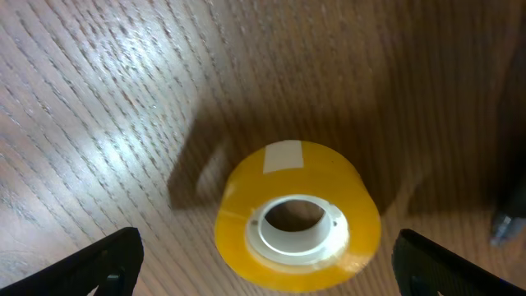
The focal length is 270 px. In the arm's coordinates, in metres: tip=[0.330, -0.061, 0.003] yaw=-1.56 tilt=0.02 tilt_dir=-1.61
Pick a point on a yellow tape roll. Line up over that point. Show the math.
Yellow tape roll: at (302, 261)
Spot straight below the gripper: (262, 242)
Offset right in the image ≈ 0.014 m
Offset up in the image ≈ -0.007 m
Image right, in the arm's axes = (cos(yaw), sin(yaw)) = (cos(-1.56), sin(-1.56)) = (0.011, -1.000)
Image up, in the arm's axes = (-sin(yaw), cos(yaw)) = (1.000, 0.011)
Move = offset right × image right + offset up × image up = 0.014 × (0.011, -1.000) + (-0.007) × (1.000, 0.011) = (-0.007, -0.014) m
Goal = tip + move = (0.330, -0.061) + (-0.007, -0.014) = (0.323, -0.075) m
Distance to move = √((-0.007)² + (-0.014)²) = 0.016 m
Lined up already (within 0.02 m)? 0.016 < 0.02, so yes
